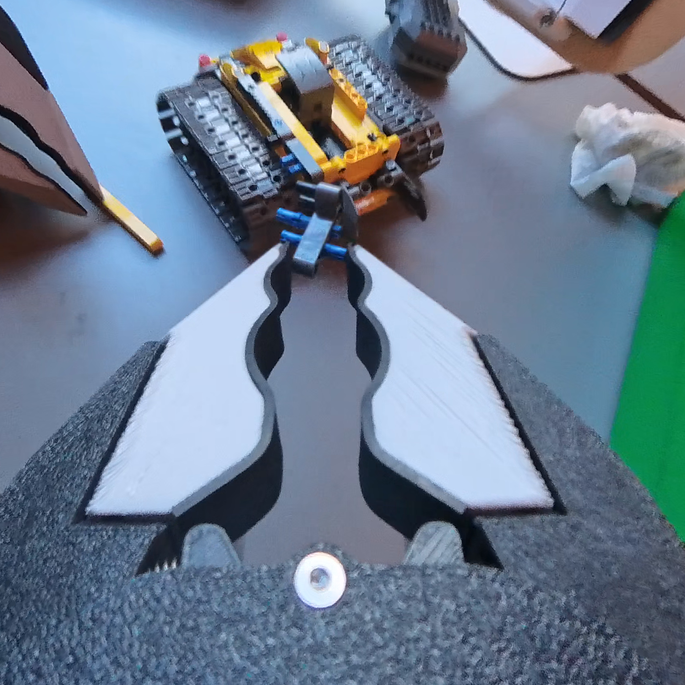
Compared with the grey block seen at (424,31), is the surface at (295,206) closer to the camera? (Y/N)
Y
Compared with the strip seen at (132,219), is the crumpled white cloth seen at (636,157) closer to the camera? (Y/N)
N
Compared with the surface at (379,466), is the surface at (663,360) closer to the camera? (Y/N)
N
Compared with the surface at (125,668), is the surface at (533,182) closer to the camera? (Y/N)
N
Compared with the surface at (435,345), is the surface at (455,526) closer to the camera? (Y/N)
Y
How much is the distance from the crumpled white cloth seen at (636,157) to the grey block seen at (424,31) in centimeters?
19.3
Please estimate how far the surface at (379,466) lies from the strip seen at (132,219). Measure in centimeters.
25.4
